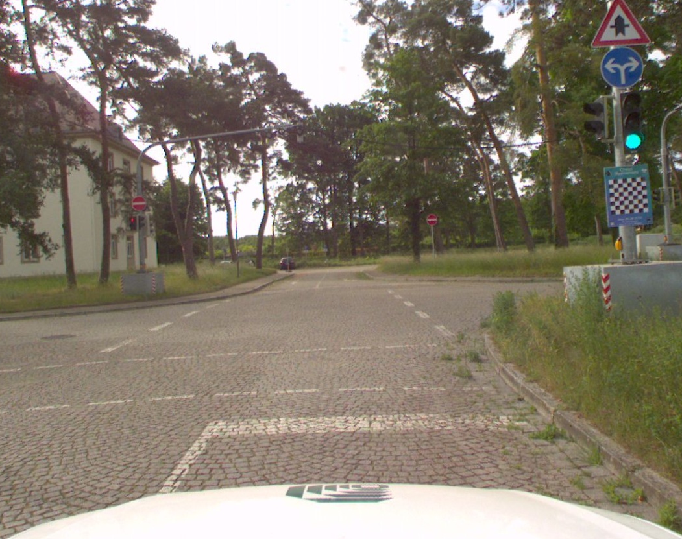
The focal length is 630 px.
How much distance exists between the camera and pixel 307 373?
8.00m

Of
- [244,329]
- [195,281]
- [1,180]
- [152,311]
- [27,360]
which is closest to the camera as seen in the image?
[27,360]

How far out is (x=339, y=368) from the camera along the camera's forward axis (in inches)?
325

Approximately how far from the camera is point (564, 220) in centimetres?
4074

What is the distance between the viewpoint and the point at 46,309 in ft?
72.8

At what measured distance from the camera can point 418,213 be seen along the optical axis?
129 ft

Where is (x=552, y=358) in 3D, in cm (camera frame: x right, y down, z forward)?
(225, 93, 682)

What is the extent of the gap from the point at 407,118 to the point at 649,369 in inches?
1407

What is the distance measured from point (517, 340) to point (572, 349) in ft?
4.96

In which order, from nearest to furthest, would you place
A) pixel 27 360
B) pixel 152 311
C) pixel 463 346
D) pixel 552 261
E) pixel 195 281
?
pixel 463 346 → pixel 27 360 → pixel 152 311 → pixel 552 261 → pixel 195 281

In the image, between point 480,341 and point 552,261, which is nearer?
point 480,341

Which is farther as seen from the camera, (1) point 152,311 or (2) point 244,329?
(1) point 152,311

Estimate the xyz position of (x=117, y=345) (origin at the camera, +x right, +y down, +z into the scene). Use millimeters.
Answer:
(-4264, 1410, 11915)

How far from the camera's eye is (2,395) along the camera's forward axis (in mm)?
8132

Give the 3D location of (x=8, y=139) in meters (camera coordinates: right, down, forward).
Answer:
(-12.51, -4.86, 23.18)

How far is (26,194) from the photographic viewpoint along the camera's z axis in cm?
2195

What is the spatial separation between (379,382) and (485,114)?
34812mm

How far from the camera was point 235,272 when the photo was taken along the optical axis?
128 feet

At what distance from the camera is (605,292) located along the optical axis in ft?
28.0

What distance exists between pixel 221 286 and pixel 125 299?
25.4 feet

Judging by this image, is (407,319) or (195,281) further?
(195,281)

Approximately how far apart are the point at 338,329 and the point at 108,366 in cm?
448

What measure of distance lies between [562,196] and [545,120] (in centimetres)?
390
